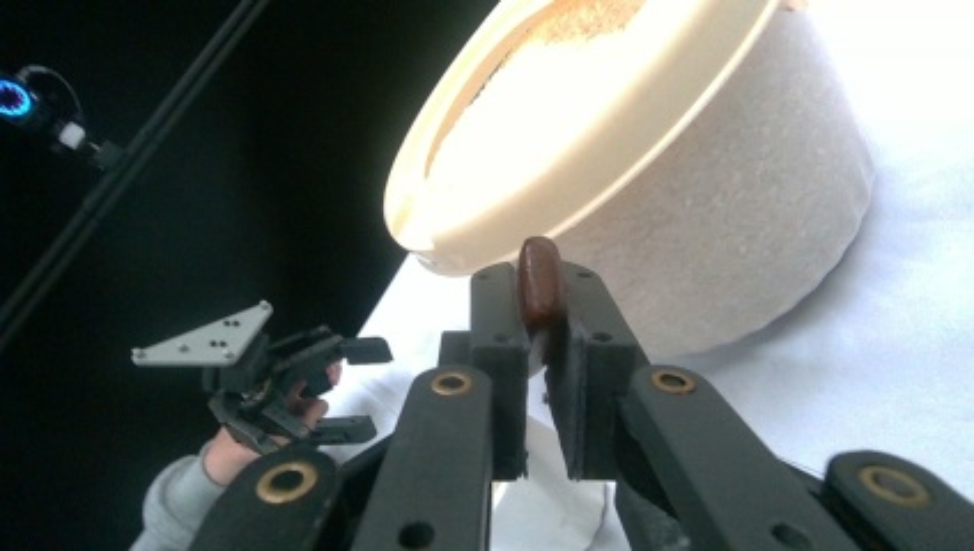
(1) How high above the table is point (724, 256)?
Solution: Its height is 69 millimetres.
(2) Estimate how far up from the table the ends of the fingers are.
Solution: The tips are 149 millimetres up.
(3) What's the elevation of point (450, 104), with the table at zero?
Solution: Its height is 143 millimetres.
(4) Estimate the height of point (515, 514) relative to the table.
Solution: Its height is 55 millimetres.
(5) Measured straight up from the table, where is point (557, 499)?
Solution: Its height is 37 millimetres.
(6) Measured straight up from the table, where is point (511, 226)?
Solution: Its height is 138 millimetres.
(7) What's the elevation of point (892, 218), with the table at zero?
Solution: It's 0 millimetres up.
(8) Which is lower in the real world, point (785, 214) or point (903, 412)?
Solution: It's point (903, 412).
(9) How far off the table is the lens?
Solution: It's 211 millimetres up.
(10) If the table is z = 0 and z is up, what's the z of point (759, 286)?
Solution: It's 44 millimetres up.
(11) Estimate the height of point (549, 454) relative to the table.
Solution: Its height is 46 millimetres.
